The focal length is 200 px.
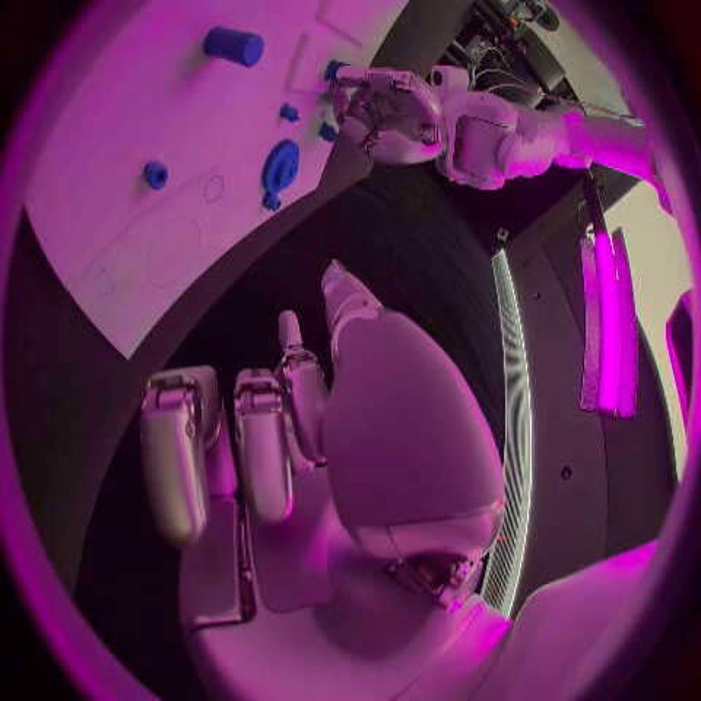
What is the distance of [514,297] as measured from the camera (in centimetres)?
162.1

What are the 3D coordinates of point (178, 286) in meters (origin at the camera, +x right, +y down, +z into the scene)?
(-0.196, -0.060, 0.178)

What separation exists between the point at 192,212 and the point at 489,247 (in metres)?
3.166

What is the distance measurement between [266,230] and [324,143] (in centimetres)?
16.3

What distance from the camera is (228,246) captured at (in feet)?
0.760

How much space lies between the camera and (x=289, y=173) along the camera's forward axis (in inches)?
8.52

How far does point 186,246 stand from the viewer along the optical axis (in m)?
0.155

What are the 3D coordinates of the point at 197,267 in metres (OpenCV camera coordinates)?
(-0.182, -0.082, 0.195)

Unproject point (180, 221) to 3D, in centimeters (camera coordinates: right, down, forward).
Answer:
(-15.4, -9.6, 12.9)

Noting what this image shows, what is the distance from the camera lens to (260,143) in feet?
0.519

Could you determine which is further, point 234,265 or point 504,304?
point 504,304

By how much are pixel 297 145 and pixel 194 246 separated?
0.537 feet

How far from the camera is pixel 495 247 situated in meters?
2.127

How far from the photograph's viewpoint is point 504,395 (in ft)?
4.369

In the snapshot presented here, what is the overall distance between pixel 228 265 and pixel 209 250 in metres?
0.085

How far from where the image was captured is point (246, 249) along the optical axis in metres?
0.300

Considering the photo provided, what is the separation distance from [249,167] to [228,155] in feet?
0.129

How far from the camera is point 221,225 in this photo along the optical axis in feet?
0.629

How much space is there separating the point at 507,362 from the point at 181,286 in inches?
81.99
